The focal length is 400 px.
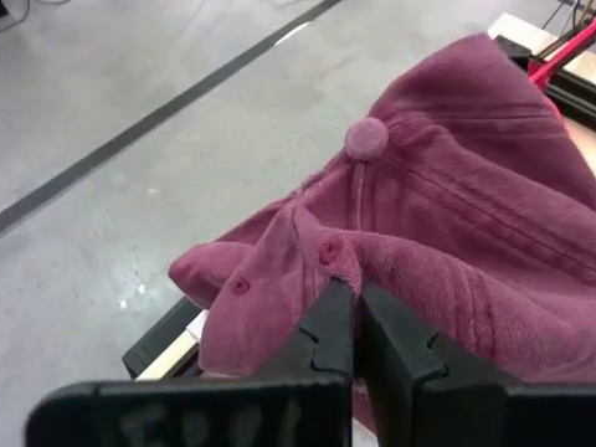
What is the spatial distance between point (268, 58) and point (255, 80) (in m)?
0.16

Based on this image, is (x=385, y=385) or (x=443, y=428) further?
(x=385, y=385)

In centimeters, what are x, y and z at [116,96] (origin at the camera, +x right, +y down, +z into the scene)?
(-78.1, -54.8, 178.1)

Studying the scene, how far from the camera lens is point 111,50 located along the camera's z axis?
1942 mm

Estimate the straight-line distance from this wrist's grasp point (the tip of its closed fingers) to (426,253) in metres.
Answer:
0.03

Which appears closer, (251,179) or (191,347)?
(191,347)

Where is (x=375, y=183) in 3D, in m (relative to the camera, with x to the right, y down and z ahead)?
(0.031, -0.016, 0.157)

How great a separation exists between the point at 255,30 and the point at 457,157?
6.967ft

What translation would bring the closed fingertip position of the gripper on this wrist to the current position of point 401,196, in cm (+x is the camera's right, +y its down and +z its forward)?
(2.3, -3.1, 4.5)

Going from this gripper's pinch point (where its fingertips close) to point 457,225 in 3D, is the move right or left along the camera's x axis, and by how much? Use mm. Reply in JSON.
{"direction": "right", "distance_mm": 42}

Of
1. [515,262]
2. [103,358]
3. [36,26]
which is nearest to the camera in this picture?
[515,262]

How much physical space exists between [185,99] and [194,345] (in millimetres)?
1585

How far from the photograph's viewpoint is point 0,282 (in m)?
1.34

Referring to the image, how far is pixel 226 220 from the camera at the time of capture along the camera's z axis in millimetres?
1456

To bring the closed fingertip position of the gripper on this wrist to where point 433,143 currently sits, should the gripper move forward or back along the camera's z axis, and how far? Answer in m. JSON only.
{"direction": "forward", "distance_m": 0.045}

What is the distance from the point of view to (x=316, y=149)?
1.62 m

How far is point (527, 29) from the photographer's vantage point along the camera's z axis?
66.1 cm

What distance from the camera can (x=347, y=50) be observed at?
195.3cm

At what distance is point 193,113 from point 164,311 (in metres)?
0.86

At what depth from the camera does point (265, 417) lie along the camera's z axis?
0.04m

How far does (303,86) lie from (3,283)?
1.35m

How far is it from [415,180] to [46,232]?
5.157ft

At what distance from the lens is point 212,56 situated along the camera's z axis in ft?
6.32

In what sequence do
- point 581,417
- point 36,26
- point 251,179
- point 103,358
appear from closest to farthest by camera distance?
1. point 581,417
2. point 103,358
3. point 251,179
4. point 36,26

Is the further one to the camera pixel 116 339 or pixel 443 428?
pixel 116 339

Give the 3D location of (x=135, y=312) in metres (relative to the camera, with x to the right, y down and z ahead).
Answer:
(-0.505, 0.278, 1.284)

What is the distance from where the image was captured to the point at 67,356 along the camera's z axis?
1.21 metres
